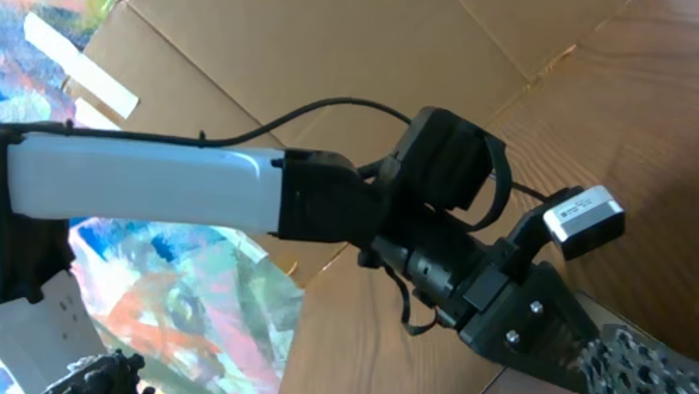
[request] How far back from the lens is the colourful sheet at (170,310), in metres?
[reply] It's about 1.046 m away.
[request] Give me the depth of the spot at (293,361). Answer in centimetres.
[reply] I'd say 72.5 cm.
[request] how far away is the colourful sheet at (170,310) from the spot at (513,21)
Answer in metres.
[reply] I get 0.926 m.
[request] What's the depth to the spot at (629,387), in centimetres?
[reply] The spot at (629,387) sits about 7.6 cm away.
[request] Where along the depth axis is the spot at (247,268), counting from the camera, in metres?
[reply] Roughly 0.987 m from the viewpoint.
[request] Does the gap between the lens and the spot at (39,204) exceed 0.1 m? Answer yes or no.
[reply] yes
